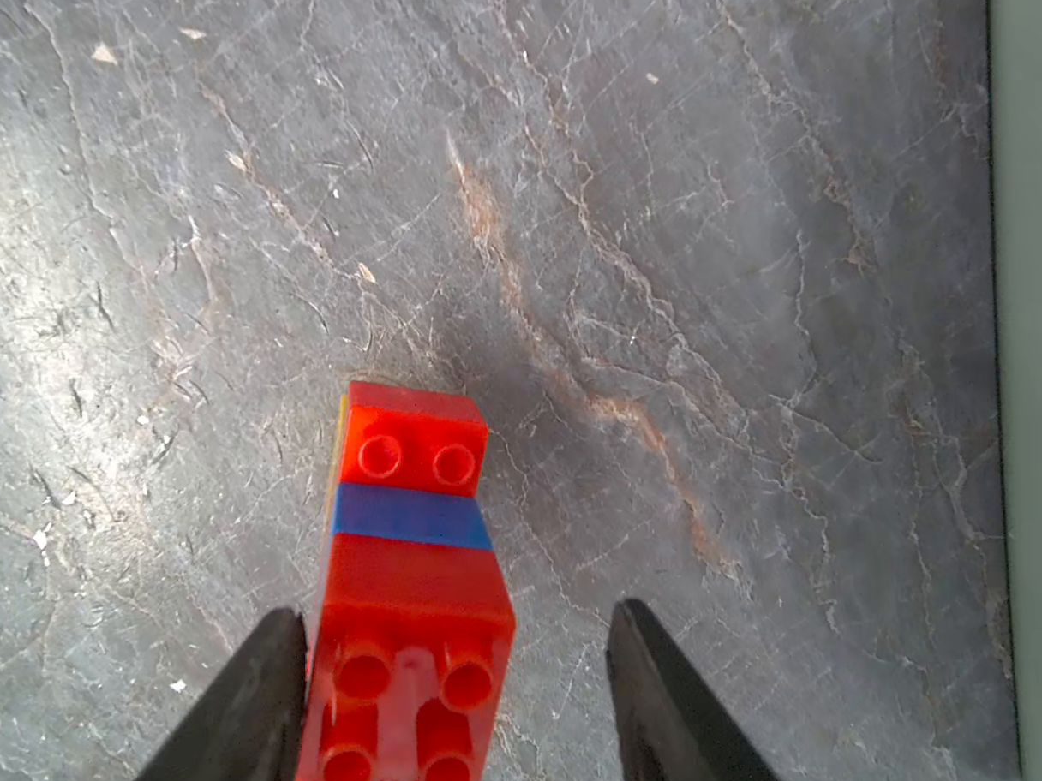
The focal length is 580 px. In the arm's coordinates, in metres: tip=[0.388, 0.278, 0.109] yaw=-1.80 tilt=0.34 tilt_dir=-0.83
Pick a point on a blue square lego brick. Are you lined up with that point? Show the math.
Blue square lego brick: pixel (383, 512)
Where the gripper would land: (457, 659)
Gap right in the image ≈ -0.010 m
Gap up in the image ≈ 0.014 m
Image right, in the arm's axes = (cos(yaw), sin(yaw)) = (cos(-1.80), sin(-1.80)) = (-0.227, -0.974)
Image up, in the arm's axes = (-sin(yaw), cos(yaw)) = (0.974, -0.227)
Move = gap right · image right + gap up · image up = -0.010 · (-0.227, -0.974) + 0.014 · (0.974, -0.227) = (0.016, 0.007) m
Target = tip + move = (0.388, 0.278) + (0.016, 0.007) = (0.404, 0.285) m
Distance to move = √(0.016² + 0.007²) = 0.017 m
Lined up (within 0.02 m)? 0.017 < 0.02, so yes
